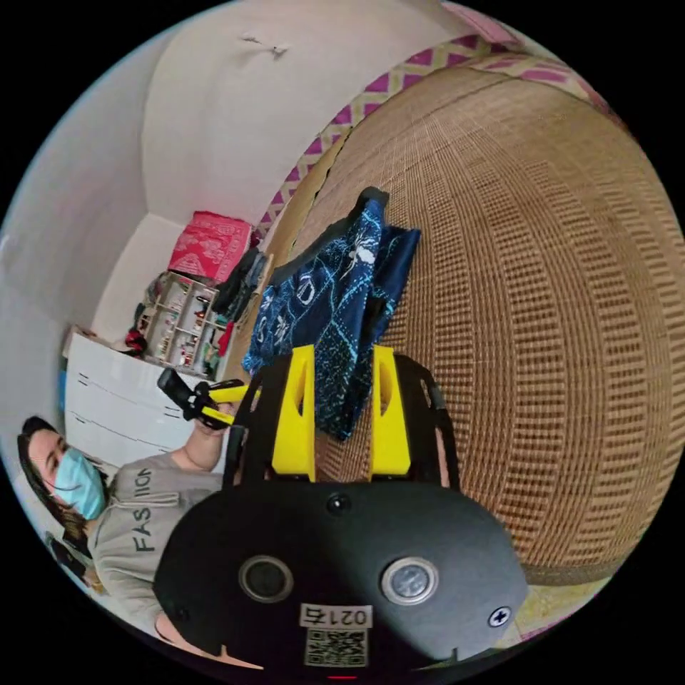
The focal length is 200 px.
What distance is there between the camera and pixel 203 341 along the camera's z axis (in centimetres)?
275.8

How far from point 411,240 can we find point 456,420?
0.734 feet

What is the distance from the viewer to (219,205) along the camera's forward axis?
89.14 inches

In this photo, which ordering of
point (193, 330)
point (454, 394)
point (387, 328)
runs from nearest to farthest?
point (454, 394) → point (387, 328) → point (193, 330)

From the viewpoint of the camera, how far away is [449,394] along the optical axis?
0.548ft

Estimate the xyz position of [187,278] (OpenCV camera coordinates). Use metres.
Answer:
(-2.486, -1.145, 2.486)

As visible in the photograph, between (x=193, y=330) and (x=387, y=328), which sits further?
(x=193, y=330)

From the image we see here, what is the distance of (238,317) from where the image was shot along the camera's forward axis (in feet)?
3.97

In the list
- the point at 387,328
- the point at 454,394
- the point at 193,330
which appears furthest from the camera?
the point at 193,330

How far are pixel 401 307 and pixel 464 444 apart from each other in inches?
6.62

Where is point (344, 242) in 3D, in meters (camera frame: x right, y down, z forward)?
(-0.004, -0.216, 0.368)

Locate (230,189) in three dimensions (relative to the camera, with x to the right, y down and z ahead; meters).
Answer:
(-1.593, -2.225, 1.983)

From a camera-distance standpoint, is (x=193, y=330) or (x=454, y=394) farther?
(x=193, y=330)

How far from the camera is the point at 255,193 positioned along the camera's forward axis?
2075mm

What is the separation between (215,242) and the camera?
2.48 metres

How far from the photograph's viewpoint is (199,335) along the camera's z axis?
2644 millimetres

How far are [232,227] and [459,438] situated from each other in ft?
12.06

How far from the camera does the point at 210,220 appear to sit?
2405 millimetres

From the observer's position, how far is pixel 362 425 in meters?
0.24

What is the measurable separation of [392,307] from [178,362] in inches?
138.34

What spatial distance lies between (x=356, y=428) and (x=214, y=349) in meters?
3.21

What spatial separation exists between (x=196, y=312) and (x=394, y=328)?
3.46m
